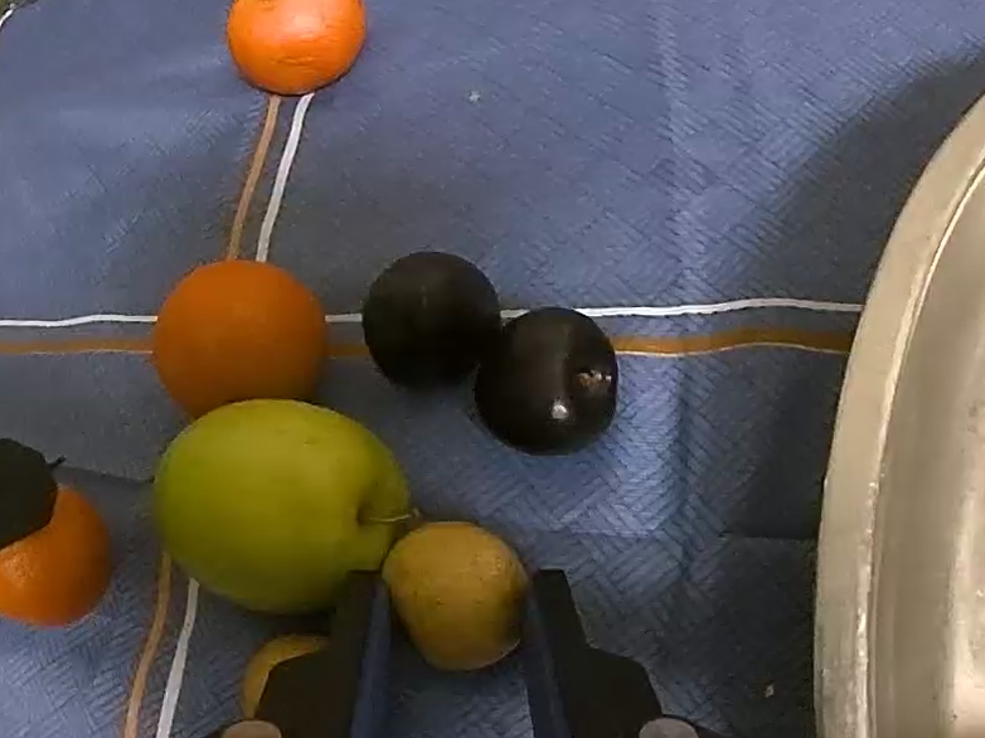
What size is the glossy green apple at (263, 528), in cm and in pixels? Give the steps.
True size: about 3.7 cm
Edge pixels: (229, 598), (324, 408)
Size in the image = sqrt((324 - 229)^2 + (598 - 408)^2) = 212 px
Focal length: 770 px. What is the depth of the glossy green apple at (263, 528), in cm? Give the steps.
Depth = focal length * true size / size in the image = 770 * 3.7 / 212 = 13.4 cm
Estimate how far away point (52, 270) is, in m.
0.213
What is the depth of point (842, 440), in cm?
9.9
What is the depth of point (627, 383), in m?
0.143
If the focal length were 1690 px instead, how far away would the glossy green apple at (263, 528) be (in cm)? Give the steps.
Depth = focal length * true size / size in the image = 1690 * 3.7 / 212 = 29.5 cm
